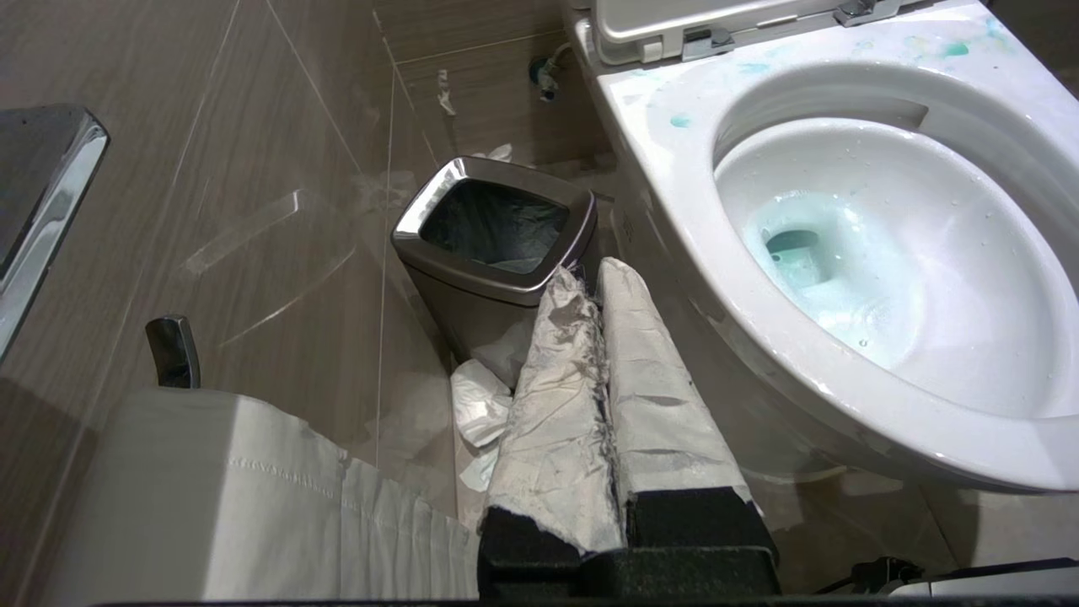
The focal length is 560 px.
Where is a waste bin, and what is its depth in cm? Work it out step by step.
Pixel: (496, 224)
Endpoints: (439, 326), (548, 175)
Size in pixels = √((548 − 439)² + (326 − 175)²) = 186 px
Physical size ≈ 23.7 cm
Distance = focal length × physical size ÷ size in pixels = 560 × 23.7 ÷ 186 = 71.4 cm
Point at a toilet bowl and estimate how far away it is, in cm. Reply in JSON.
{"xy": [848, 205], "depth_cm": 58.6}
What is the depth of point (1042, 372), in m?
0.448
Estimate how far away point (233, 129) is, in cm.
37.4
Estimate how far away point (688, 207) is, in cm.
47.2
